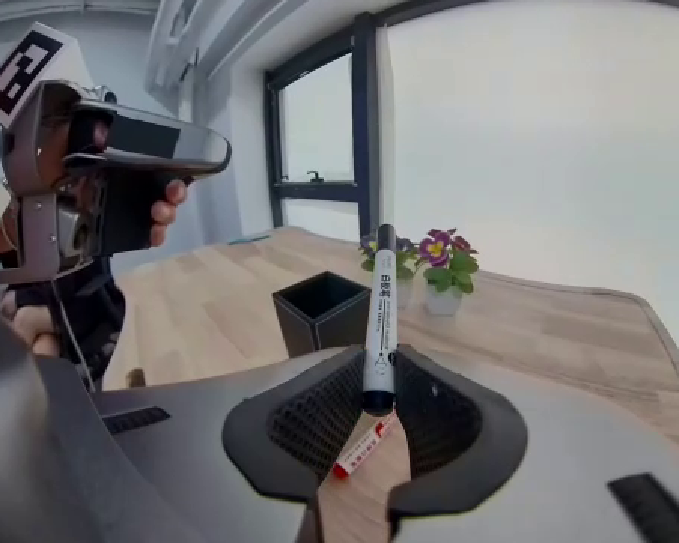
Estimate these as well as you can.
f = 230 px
i need the depth for the table @ x=566, y=337
(Unit: metres) Roughly is fine. Number only.
0.26
Which has the lower depth value, the spot at pixel x=231, y=209 or the marker @ x=380, y=304?
marker @ x=380, y=304
Report the point-to-point distance between the spot at pixel x=231, y=209 and the table @ x=566, y=337. (Unit: metres) Roughly is fine. Number only.
1.89
Is the camera closer to the spot at pixel x=515, y=271 than to the spot at pixel x=393, y=445? True or false?
False.
Roughly how far is the marker @ x=380, y=304 from the spot at pixel x=328, y=54 in the actual scene, in metres? Roughly is fine. Number only.
1.39
